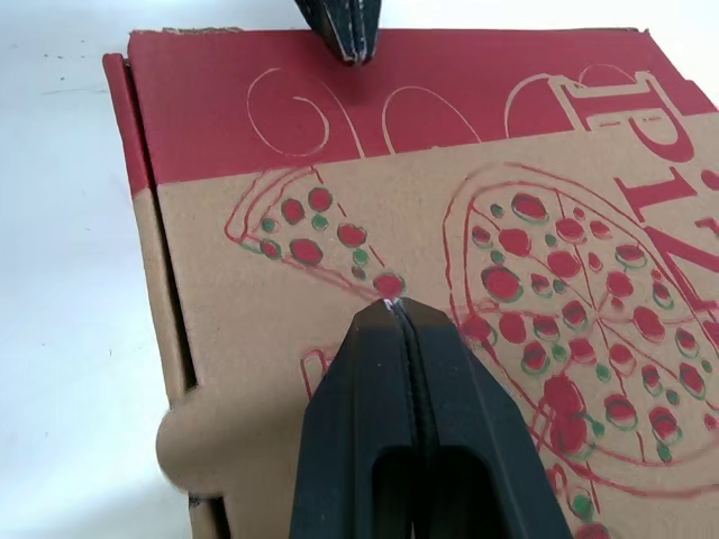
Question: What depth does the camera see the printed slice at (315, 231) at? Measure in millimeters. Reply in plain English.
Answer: Measured from the camera, the printed slice at (315, 231) is 111 millimeters away.

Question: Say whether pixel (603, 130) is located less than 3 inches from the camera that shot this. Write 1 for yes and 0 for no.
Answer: 0

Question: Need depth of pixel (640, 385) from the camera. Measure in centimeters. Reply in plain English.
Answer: Relative to the camera, pixel (640, 385) sits at a depth of 11.7 centimeters.

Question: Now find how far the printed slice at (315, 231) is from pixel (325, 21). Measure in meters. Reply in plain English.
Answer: As the crow flies, pixel (325, 21) to the printed slice at (315, 231) is 0.057 meters.

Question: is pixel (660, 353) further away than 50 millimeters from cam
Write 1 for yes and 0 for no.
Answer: 1

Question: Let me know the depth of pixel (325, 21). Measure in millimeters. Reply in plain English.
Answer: Seen from the camera, pixel (325, 21) lies at a depth of 117 millimeters.

